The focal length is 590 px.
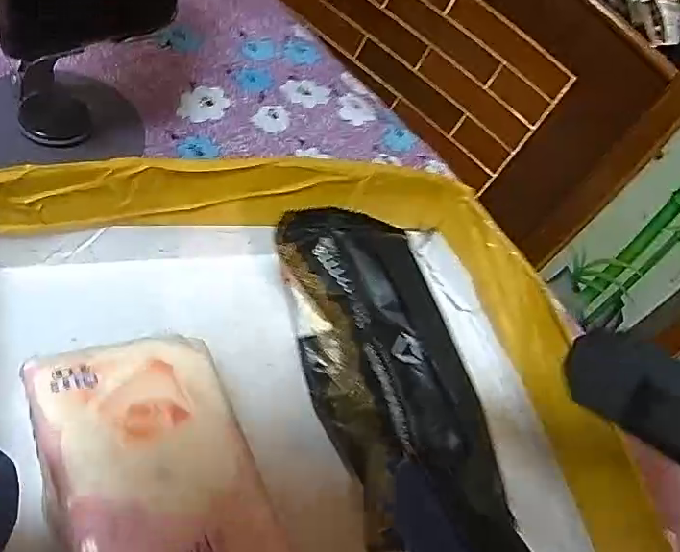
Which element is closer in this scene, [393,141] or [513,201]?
[393,141]

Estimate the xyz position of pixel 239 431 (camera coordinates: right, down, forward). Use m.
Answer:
(-0.027, 0.043, 0.158)

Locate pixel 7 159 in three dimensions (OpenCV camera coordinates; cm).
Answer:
(-13.0, -4.8, 20.5)

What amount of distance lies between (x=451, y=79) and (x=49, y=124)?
0.746 meters

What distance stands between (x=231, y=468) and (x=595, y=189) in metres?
0.819

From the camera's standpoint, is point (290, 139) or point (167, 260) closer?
point (167, 260)

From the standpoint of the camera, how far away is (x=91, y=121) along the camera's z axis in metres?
0.239

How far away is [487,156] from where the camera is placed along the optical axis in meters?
0.897

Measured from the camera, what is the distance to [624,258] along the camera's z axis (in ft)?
3.159

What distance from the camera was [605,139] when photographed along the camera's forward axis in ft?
2.574

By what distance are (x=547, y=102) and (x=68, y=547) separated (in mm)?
844

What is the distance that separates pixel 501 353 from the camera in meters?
0.262

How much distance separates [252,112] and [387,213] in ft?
0.290

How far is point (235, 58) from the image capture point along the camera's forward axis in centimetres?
30.3

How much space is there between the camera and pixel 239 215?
21.8 centimetres

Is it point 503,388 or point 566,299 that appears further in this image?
point 566,299

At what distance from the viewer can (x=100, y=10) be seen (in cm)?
18.1

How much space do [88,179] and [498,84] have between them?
0.775m

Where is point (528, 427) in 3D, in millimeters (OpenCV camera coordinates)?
(86, 65, 246)

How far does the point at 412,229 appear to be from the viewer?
275mm

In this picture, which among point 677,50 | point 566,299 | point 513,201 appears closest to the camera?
point 677,50

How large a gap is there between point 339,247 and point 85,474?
4.60 inches

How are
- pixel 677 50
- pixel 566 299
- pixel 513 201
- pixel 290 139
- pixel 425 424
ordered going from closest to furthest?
1. pixel 425 424
2. pixel 290 139
3. pixel 677 50
4. pixel 513 201
5. pixel 566 299
